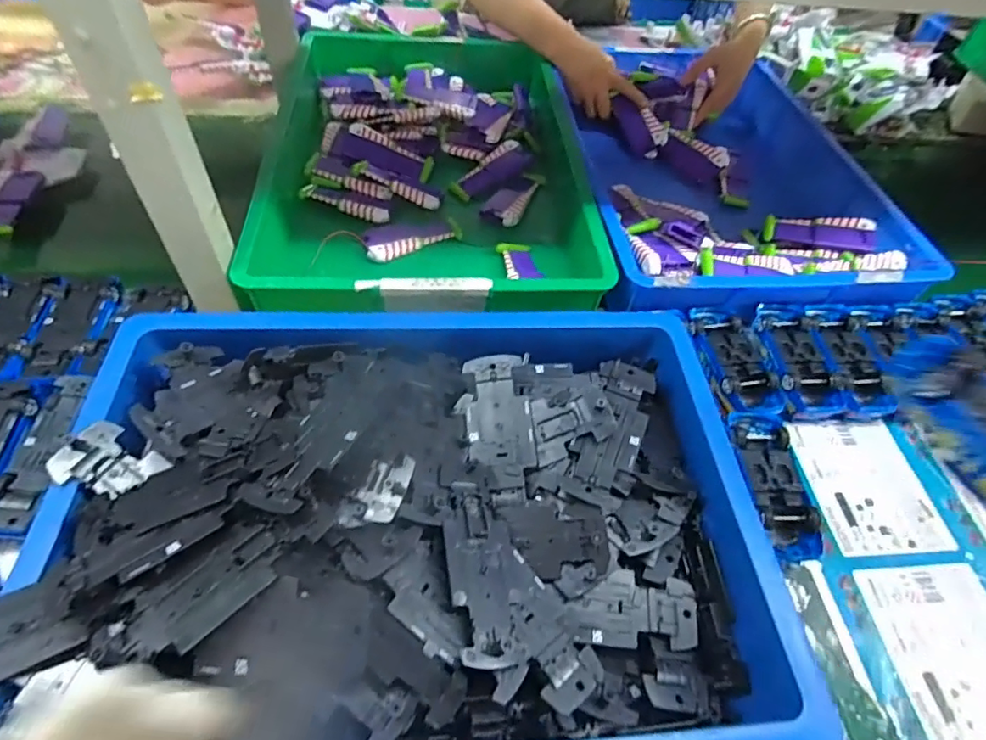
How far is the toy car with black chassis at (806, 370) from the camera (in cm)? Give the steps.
Edge pixels: (776, 305), (821, 421)
Physical size: about 12.8 cm
Size in pixels = sqrt((821 - 776)^2 + (421 - 305)^2) = 124 px
Focal length: about 540 px
Distance = focal length * physical size / size in pixels = 540 * 12.8 / 124 = 55.7 cm
